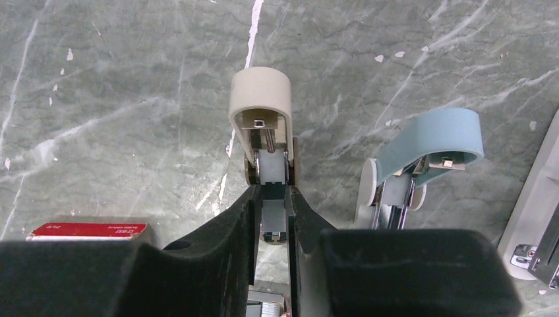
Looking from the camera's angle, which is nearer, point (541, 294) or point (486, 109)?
point (486, 109)

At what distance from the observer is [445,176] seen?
0.544 feet

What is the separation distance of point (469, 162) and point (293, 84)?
0.308 feet

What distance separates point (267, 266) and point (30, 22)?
0.198 m

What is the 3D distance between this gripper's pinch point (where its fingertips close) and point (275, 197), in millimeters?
5

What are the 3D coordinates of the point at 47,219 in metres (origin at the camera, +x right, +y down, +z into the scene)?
(-0.156, 0.041, 0.186)

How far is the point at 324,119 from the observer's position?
0.162 m

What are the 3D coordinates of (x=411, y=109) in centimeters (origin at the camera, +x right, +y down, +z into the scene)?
(7.1, -2.6, 15.9)

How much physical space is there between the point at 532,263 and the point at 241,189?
16.8 centimetres

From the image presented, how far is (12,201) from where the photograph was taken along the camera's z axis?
18.4 centimetres

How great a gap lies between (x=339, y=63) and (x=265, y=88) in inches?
2.99

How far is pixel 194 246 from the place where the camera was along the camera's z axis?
7.2 centimetres

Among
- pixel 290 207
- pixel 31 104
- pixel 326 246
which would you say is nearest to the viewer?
pixel 326 246

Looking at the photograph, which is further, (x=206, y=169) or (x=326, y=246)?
(x=206, y=169)

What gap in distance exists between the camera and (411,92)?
157mm

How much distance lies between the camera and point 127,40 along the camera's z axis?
158 millimetres

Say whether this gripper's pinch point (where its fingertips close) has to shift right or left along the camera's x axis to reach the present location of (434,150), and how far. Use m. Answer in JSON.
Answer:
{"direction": "right", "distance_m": 0.056}

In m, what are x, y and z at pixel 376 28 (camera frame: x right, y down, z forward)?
(0.048, -0.068, 0.150)

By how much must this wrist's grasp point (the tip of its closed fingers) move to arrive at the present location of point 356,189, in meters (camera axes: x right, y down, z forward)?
(0.048, 0.001, 0.022)

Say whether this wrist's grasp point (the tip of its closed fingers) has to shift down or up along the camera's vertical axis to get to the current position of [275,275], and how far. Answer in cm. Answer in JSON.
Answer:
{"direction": "down", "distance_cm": 5.9}

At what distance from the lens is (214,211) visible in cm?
17.8

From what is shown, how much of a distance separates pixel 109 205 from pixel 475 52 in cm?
23.3

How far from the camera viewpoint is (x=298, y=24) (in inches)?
5.98

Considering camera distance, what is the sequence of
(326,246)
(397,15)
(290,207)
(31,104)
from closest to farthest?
(326,246)
(290,207)
(397,15)
(31,104)

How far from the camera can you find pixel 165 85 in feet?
0.534

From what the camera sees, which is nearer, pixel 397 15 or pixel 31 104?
pixel 397 15

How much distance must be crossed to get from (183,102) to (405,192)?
0.132 metres
